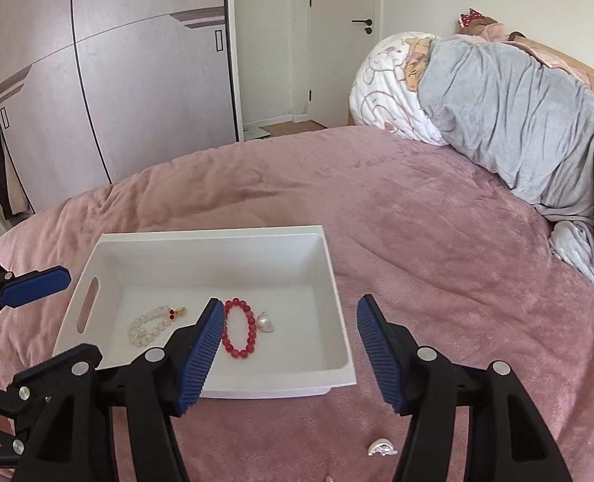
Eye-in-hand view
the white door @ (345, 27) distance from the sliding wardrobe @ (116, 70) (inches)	63
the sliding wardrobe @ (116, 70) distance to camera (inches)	41
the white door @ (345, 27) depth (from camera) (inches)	60
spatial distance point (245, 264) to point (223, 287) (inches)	2
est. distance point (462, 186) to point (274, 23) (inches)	85
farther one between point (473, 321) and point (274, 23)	point (274, 23)
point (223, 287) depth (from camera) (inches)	14
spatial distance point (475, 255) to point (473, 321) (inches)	6
